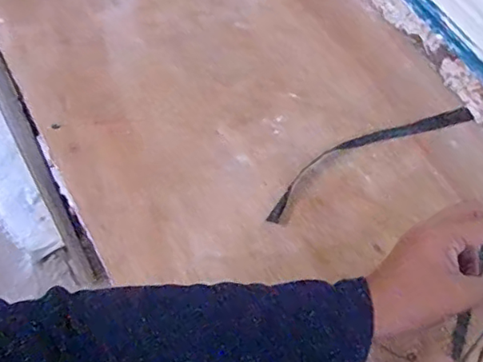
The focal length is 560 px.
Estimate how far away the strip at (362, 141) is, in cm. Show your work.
Opposite edges: (266, 216), (468, 108)
True size ~ 21.2 cm
Size in pixels = sqrt((468 - 266)**2 + (216 - 108)**2) = 229 px
Distance = focal length * true size / size in pixels = 560 * 21.2 / 229 = 51.8 cm
